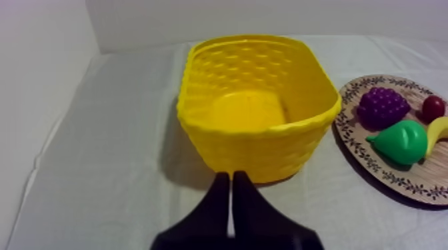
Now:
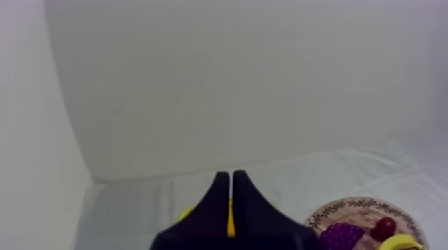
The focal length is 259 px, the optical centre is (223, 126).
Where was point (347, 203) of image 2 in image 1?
[387, 80]
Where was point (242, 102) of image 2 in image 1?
out of view
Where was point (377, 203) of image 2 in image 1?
[420, 87]
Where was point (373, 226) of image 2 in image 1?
[418, 108]
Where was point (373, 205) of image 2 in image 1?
[416, 88]
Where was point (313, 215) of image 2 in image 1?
[351, 83]
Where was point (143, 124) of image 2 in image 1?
out of view
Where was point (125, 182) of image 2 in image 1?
[134, 50]
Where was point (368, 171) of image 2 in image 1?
[406, 61]
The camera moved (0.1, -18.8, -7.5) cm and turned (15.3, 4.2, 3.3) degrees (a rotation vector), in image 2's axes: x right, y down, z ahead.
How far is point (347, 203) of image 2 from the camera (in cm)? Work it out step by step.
Match in image 1: (387, 80)
Lens distortion: too large to triangulate
Depth by eye ≈ 58.7 cm
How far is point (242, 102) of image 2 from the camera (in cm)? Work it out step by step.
Match in image 1: out of view, so can't triangulate
Depth by eye ≈ 70.5 cm
